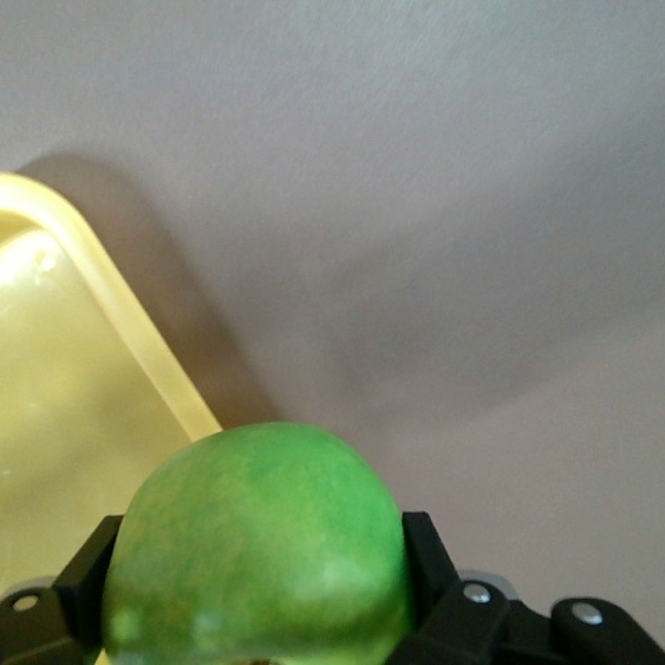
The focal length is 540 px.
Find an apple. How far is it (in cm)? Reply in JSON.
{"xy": [261, 541], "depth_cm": 11.5}
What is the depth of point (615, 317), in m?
0.246
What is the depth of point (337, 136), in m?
0.218
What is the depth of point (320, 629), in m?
0.111
